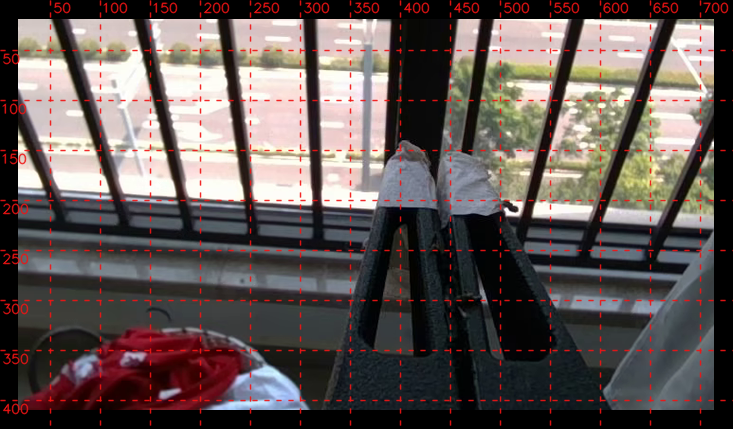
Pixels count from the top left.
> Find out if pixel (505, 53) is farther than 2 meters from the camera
nope
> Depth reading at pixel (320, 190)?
1.107 meters
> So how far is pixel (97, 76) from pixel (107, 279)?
0.396 meters
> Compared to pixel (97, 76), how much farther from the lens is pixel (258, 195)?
0.181 meters
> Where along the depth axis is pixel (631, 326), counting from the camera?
1.160 meters
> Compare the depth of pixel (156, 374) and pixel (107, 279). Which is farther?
pixel (107, 279)
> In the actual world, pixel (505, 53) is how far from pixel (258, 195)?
0.537 meters
